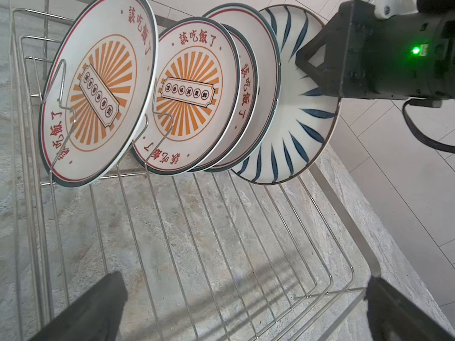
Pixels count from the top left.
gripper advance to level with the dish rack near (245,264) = 168 millimeters
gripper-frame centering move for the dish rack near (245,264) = right by 5 millimeters / down by 195 millimeters
